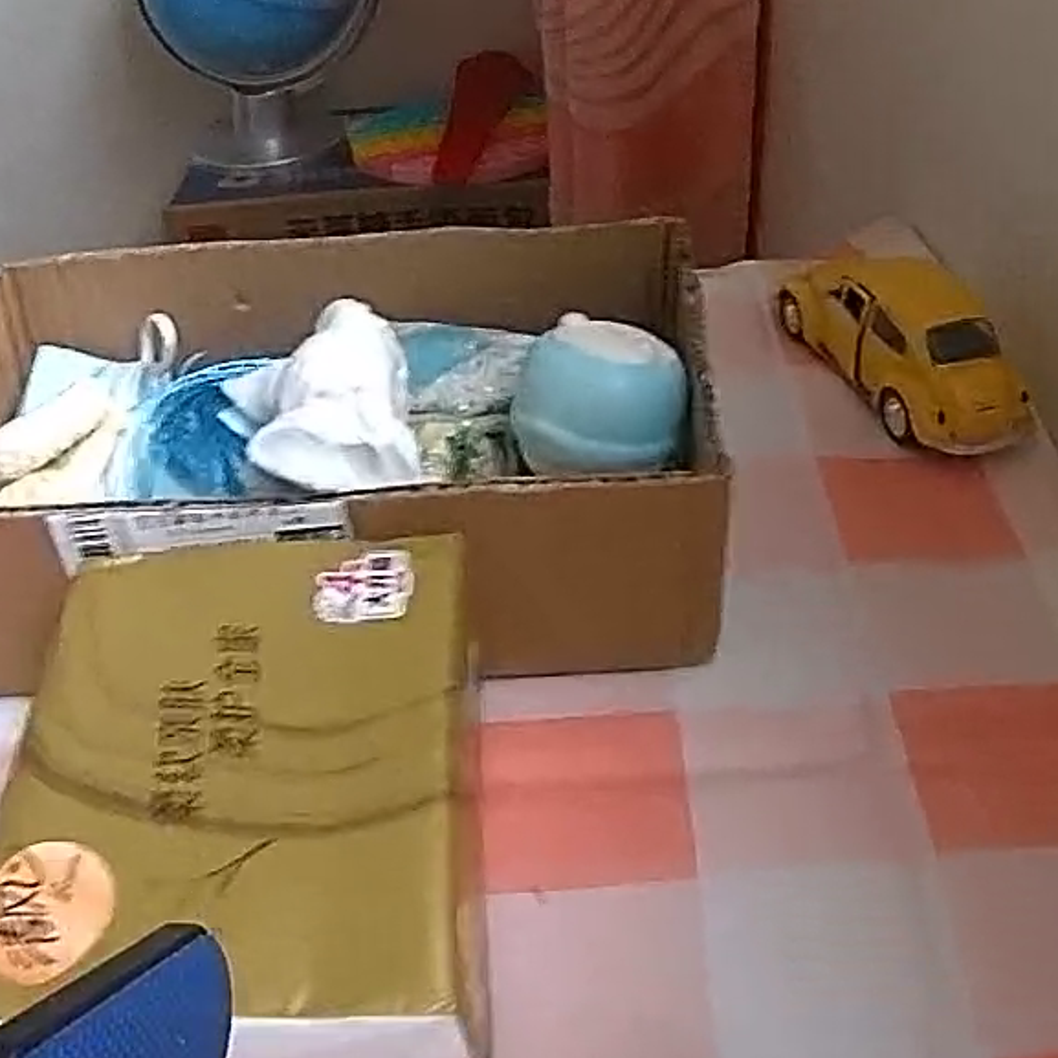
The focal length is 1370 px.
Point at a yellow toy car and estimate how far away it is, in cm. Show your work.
Position in the image: (899, 329)
Endpoints: (867, 395), (970, 290)
Size in the image = √((970 − 867)² + (395 − 290)²) = 147 px
Physical size ≈ 5.0 cm
Distance from the camera = focal length × physical size / size in the image = 1370 × 5.0 / 147 = 46.6 cm
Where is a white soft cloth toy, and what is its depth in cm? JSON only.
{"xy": [329, 411], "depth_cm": 33.5}
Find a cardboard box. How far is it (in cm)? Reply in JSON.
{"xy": [584, 576], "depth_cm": 33.6}
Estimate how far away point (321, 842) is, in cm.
24.0
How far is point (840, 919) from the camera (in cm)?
30.1
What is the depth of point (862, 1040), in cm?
27.6
